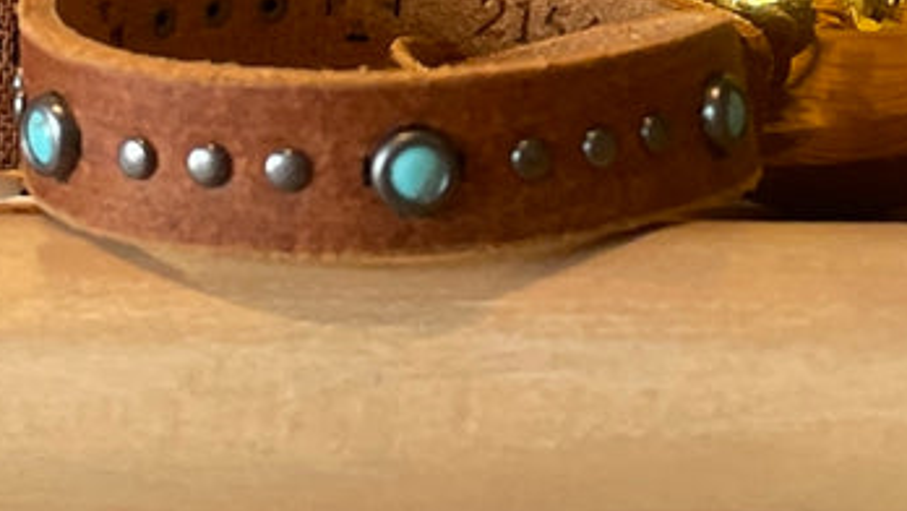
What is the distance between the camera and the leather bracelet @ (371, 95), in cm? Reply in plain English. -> In this image, the depth of the leather bracelet @ (371, 95) is roughly 31.5cm.
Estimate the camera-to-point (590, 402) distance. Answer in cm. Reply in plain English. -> From the viewpoint of this photo, point (590, 402) is 31.4cm away.
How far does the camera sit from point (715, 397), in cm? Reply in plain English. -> In camera coordinates, point (715, 397) has a depth of 31.4cm.
